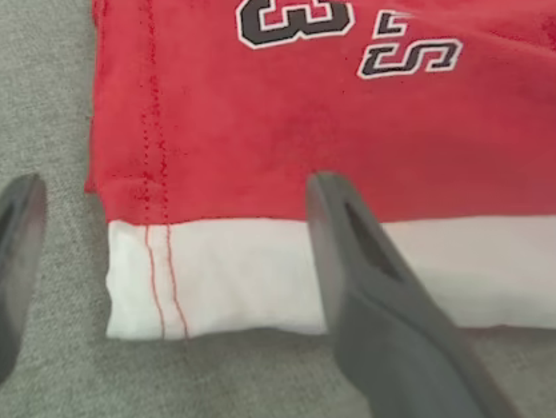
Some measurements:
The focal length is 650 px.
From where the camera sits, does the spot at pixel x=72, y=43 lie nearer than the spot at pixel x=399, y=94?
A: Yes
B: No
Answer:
B
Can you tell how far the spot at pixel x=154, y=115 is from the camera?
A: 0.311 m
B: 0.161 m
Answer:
B
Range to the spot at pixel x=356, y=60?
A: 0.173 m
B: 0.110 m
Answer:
A
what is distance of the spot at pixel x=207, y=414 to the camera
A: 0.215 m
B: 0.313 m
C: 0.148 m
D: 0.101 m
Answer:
C
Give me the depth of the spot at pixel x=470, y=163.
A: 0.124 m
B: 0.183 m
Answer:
B
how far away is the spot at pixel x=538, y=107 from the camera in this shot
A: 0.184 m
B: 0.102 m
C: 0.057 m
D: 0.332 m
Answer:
A
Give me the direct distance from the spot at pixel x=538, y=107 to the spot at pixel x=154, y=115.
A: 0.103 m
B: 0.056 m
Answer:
A
